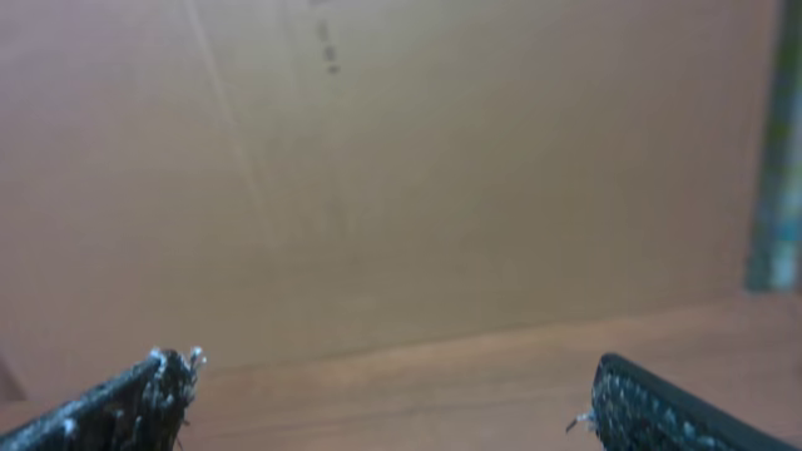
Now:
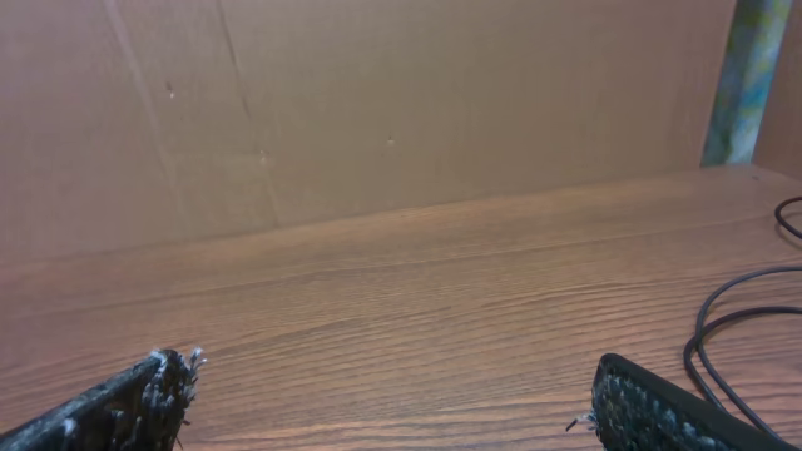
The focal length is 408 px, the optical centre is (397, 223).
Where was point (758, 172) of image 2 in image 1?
[800, 296]
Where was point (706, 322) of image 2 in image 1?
out of view
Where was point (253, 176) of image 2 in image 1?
[357, 312]
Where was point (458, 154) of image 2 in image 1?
[522, 289]
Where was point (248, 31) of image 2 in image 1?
[353, 212]
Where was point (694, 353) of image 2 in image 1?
out of view
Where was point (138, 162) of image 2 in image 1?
[269, 306]
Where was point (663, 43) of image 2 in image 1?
[694, 195]
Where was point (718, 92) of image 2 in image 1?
[751, 228]
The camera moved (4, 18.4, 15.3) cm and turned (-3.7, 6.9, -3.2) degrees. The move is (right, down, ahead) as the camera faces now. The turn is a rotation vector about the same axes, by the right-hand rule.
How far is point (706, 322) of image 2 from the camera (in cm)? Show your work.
Match in image 1: out of view, so can't triangulate
Depth ≈ 33.9 cm
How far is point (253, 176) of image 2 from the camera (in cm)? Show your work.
Match in image 1: (357, 312)
Lens distortion: small
With the camera's turn undone = (357, 312) rotated by (3.7, -6.9, 3.2) degrees = (303, 282)
Shift in y = 282 - 176 = 106 px
Pixels from centre = 282 - 223 = 59 px
Depth = (focal length · move down - pixels from centre · move ahead) / shift = (408 · 18.4 - 59 · 15.3) / 106 = (7507.2 - 902.7) / 106 = 6604.5 / 106 = 62.3 cm
